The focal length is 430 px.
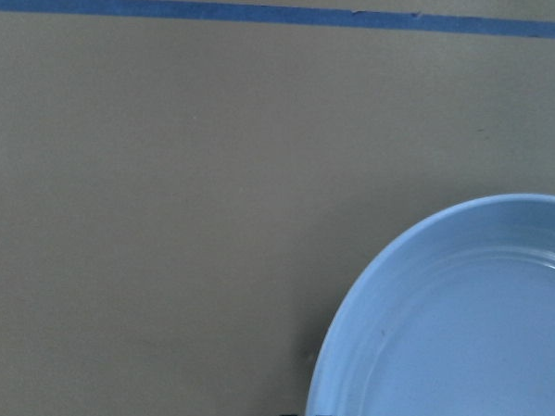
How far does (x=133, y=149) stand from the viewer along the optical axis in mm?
190

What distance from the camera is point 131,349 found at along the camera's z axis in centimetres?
17.3

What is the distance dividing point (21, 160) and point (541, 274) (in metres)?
0.23

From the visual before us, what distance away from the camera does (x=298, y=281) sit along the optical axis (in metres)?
0.18

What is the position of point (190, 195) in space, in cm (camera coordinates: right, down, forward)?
(-3.8, -0.5, 18.9)

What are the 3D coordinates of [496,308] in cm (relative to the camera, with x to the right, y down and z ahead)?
(9.4, 4.3, 18.4)

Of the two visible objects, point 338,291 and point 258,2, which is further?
point 258,2

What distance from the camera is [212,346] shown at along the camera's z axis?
0.577 feet

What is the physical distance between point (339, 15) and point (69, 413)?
0.21 meters

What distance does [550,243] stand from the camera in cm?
18.6

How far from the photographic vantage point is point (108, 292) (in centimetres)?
17.6

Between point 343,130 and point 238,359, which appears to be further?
point 343,130

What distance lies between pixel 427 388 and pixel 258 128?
132 mm

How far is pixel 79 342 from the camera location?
17.1 centimetres

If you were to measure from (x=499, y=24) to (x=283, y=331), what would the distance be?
0.19 metres

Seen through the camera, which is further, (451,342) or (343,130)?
(343,130)

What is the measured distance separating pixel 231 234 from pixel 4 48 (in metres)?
0.13

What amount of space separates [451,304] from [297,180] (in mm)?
85

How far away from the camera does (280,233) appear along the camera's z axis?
0.19 meters

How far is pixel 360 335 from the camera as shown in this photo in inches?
6.79

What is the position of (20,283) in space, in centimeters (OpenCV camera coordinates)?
(-10.4, 3.1, 17.4)
